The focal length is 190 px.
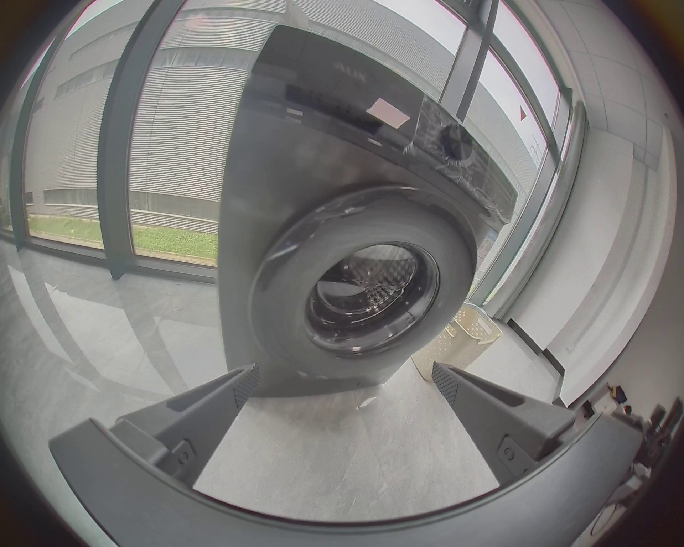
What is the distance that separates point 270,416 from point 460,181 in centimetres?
76.1

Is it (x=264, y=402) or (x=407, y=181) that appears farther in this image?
(x=264, y=402)

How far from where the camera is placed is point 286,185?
0.677 feet

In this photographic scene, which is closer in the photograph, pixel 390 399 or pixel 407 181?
pixel 407 181

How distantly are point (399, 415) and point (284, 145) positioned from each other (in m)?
0.870

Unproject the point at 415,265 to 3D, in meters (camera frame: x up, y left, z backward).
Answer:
(0.016, -0.166, -0.395)

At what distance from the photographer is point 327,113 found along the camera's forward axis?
0.550ft

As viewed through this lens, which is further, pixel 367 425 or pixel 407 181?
pixel 367 425

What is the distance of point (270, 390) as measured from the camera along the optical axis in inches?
18.97

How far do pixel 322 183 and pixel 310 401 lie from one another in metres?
0.657

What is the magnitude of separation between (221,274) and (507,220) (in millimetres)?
602

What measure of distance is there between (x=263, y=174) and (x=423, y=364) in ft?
3.144

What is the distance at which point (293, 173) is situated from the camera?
0.200 m

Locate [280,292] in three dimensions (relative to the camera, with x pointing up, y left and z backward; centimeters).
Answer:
(-2.8, 8.7, -25.6)

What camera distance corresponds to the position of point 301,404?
1.774 feet

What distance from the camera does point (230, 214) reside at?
205 millimetres

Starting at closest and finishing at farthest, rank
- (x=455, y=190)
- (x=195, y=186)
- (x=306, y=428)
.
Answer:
(x=455, y=190) → (x=306, y=428) → (x=195, y=186)

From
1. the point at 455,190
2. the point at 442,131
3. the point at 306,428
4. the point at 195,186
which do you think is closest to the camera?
the point at 442,131

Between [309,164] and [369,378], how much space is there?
0.661 metres

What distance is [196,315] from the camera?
0.661 m

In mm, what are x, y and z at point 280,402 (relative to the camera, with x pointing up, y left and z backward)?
(-426, 200, -518)

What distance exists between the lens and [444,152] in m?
0.220

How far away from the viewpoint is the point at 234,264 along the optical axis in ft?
0.799
